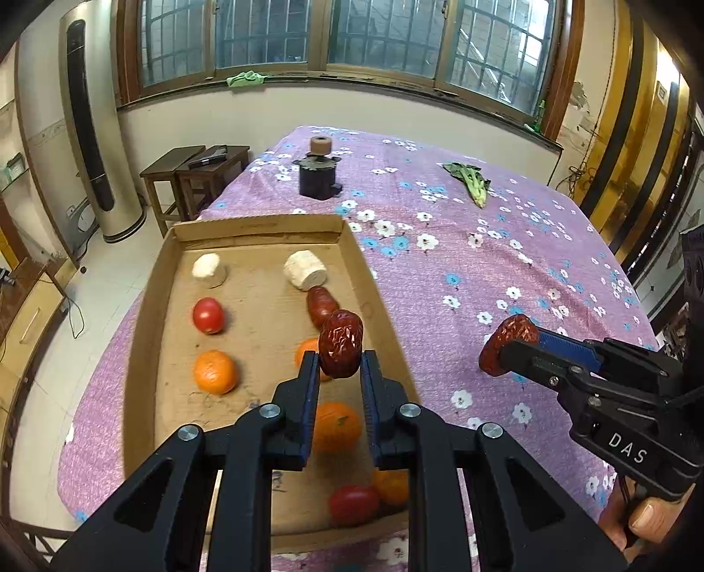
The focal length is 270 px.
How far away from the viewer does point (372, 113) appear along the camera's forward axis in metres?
1.12

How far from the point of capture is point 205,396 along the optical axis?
0.593 ft

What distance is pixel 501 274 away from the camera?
1.015ft

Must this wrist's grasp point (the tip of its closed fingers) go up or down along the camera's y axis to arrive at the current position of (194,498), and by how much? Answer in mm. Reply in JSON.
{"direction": "down", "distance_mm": 19}

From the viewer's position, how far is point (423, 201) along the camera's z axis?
0.42 metres

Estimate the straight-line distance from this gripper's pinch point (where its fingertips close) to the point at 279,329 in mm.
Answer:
115

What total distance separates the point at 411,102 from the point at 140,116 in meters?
1.64

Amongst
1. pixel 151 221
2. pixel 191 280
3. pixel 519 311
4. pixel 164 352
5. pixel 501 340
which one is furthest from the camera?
pixel 151 221

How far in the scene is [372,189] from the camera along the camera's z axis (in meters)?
0.43

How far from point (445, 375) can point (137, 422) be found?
25.6 cm

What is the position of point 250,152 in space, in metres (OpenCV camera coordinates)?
(-0.501, -0.773, 1.342)

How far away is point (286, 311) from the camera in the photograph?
0.25 m

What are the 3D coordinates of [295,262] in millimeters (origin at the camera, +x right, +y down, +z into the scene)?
(-41, -25, 253)

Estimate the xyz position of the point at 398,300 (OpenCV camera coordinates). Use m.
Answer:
(0.063, 0.012, 0.279)

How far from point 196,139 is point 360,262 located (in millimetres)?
1595

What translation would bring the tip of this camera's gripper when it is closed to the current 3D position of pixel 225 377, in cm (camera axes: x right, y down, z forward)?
(-8.0, 2.7, 4.2)

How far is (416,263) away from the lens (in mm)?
320

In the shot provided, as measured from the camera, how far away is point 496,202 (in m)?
0.48

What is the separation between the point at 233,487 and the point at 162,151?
1.95 metres

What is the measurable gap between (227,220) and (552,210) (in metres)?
0.73

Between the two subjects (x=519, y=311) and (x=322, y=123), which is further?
(x=322, y=123)

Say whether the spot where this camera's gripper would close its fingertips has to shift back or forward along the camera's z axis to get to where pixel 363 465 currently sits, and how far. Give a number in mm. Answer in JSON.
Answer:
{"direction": "forward", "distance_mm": 35}

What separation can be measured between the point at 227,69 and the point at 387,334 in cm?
167.5

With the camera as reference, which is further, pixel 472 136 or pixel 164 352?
pixel 472 136

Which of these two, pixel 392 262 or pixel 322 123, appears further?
pixel 322 123

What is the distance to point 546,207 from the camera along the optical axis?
0.52 meters

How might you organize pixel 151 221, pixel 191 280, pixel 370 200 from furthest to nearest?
pixel 151 221, pixel 370 200, pixel 191 280
